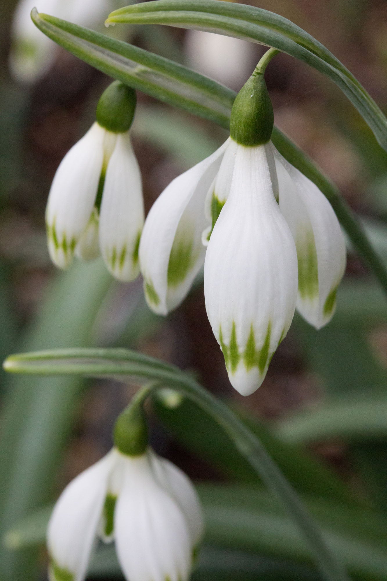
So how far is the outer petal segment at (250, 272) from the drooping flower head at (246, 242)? The estimated distance from the drooping flower head at (246, 242) to the outer petal segment at (250, 272) is 3 millimetres.
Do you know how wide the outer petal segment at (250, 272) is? The span of the outer petal segment at (250, 272) from edge to edge is 9 millimetres.
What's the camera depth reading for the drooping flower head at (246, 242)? From the viewpoint of this photo, the drooping flower head at (246, 242) is 92 millimetres away.
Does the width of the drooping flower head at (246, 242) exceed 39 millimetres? No
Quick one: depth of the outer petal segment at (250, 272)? The outer petal segment at (250, 272) lies at roughly 91 millimetres from the camera.
